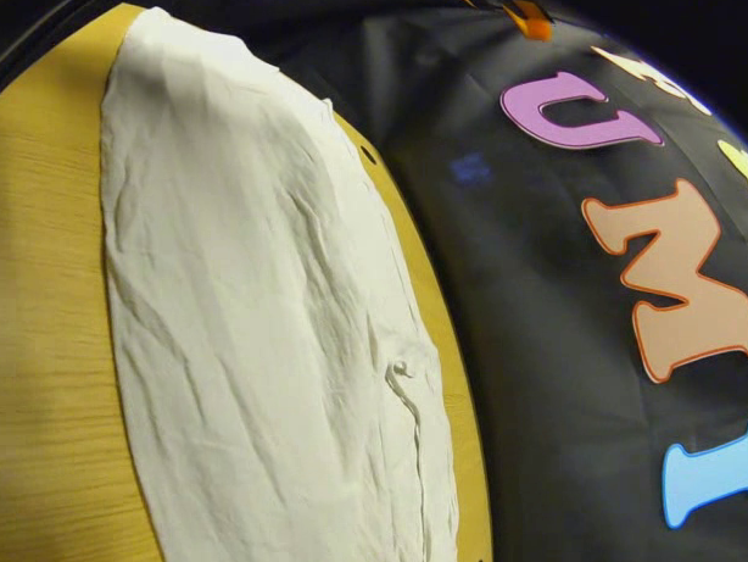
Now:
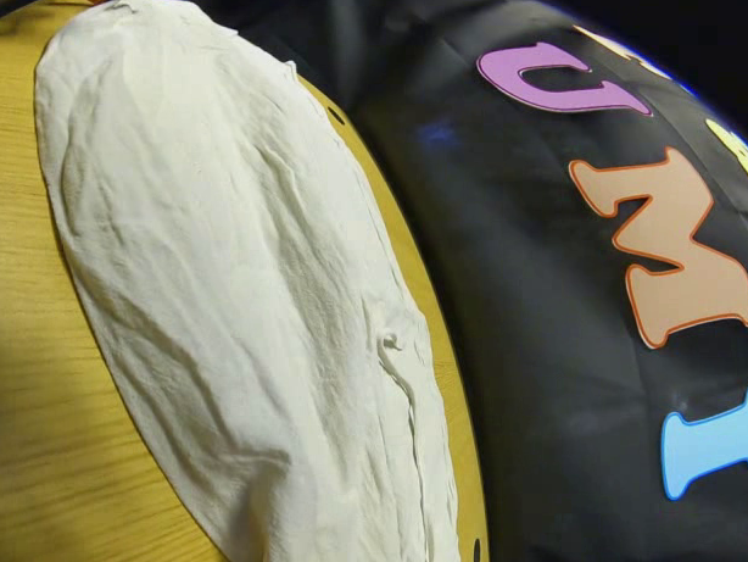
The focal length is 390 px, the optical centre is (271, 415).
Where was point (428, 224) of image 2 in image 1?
[449, 263]
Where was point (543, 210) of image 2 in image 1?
[557, 248]
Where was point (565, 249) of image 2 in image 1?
[577, 286]
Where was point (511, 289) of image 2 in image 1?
[524, 325]
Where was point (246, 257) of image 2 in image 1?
[277, 292]
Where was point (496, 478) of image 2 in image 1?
[503, 506]
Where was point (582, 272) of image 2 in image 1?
[592, 309]
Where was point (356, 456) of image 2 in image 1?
[357, 455]
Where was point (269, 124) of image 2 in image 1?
[301, 173]
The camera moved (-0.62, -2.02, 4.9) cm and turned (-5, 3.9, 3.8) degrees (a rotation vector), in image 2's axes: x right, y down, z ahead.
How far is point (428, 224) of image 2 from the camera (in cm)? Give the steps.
Match in image 1: (449, 263)
Lens distortion: too large to triangulate
Estimated depth ≈ 58.0 cm
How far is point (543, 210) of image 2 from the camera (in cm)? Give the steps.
Match in image 1: (557, 248)
Lens distortion: too large to triangulate
Estimated depth ≈ 45.0 cm
